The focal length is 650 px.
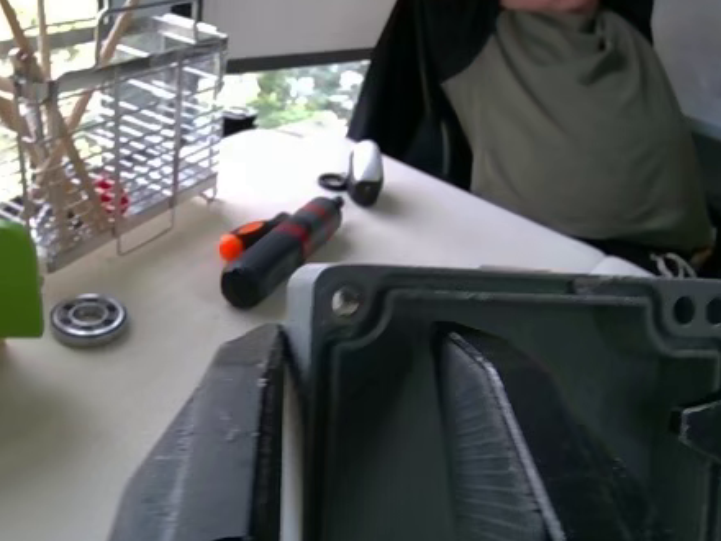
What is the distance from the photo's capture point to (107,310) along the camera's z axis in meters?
0.406

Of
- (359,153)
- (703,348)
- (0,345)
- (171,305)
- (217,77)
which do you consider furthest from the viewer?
(359,153)

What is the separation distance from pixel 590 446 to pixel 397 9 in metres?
1.184

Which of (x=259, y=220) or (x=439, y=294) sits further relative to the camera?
(x=259, y=220)

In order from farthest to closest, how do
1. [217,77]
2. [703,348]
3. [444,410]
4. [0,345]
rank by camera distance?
1. [217,77]
2. [0,345]
3. [703,348]
4. [444,410]

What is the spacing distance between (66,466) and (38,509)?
0.089 feet

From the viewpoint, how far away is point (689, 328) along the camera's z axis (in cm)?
12.2

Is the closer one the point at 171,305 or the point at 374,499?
the point at 374,499

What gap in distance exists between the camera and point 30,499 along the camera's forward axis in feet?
0.929

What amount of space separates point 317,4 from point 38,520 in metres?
0.818

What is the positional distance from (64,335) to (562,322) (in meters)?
0.337

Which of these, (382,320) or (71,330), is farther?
(71,330)

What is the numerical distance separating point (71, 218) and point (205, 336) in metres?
0.126

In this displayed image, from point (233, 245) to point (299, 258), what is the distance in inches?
1.98

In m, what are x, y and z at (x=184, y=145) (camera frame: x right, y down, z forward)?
(-0.145, -0.103, 0.521)

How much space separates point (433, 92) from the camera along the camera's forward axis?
1.194 m

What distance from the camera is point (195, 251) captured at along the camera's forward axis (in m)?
0.497

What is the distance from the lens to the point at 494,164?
1.158 metres

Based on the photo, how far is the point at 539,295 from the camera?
0.379 feet

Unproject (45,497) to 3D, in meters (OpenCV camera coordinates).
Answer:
(-0.148, 0.107, 0.286)

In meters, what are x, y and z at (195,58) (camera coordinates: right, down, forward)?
(-0.122, -0.157, 0.472)

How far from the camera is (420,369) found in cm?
10.4

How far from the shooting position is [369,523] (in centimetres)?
10.5
